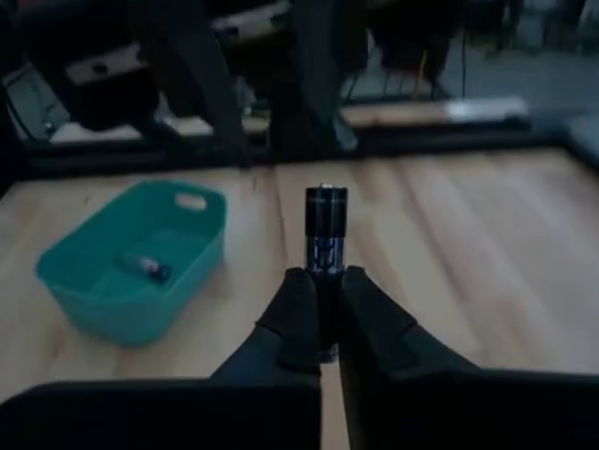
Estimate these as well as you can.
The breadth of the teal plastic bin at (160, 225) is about 0.16 m.
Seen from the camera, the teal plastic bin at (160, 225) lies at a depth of 0.43 m.
